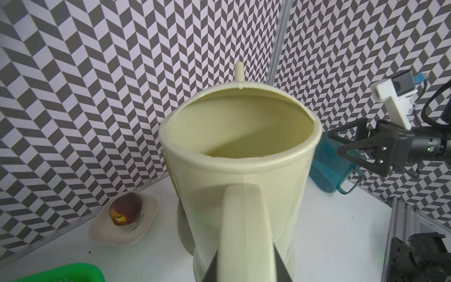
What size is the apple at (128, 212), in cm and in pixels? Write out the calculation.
Real size ≈ 7.7 cm
Opposite edges: (120, 196), (133, 222)
Size in the image = √((133 − 120)² + (222 − 196)²) = 29 px
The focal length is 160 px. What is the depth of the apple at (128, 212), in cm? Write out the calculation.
Depth = focal length × real size / size in the image = 160 × 7.7 / 29 = 42.5 cm
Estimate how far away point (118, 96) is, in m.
0.403
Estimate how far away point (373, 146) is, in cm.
26.2
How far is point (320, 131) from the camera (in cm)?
10.0
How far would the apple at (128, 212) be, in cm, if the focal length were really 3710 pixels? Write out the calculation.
Depth = focal length × real size / size in the image = 3710 × 7.7 / 29 = 985.1 cm
